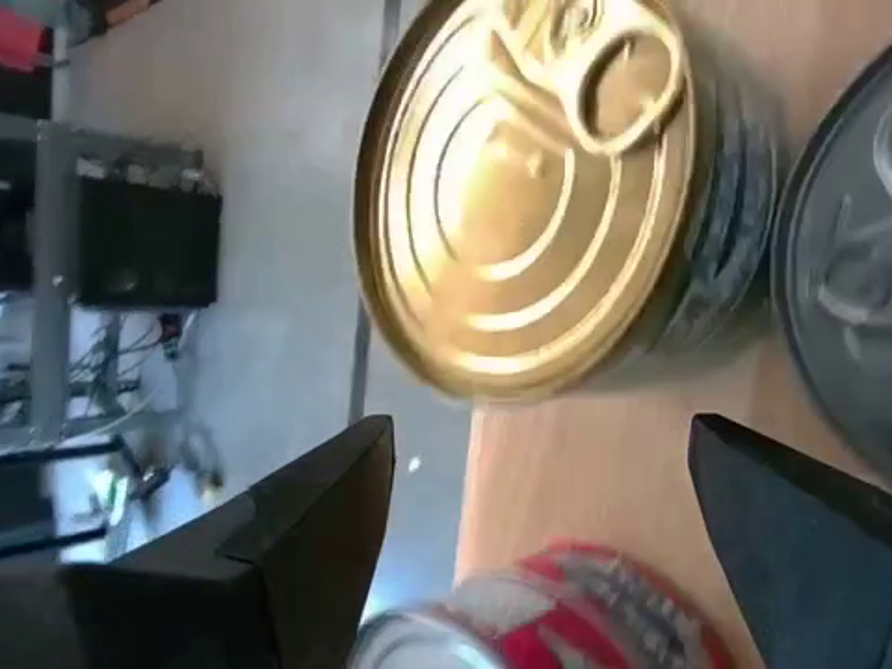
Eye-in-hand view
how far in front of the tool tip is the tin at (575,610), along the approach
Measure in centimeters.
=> 0.8cm
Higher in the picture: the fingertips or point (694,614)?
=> The fingertips
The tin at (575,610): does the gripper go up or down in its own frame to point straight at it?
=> Down
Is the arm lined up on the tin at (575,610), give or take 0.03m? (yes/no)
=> No
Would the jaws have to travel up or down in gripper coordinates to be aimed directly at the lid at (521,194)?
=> Up
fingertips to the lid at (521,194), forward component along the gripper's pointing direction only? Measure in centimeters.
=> 1.0cm
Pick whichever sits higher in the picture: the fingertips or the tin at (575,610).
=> The fingertips
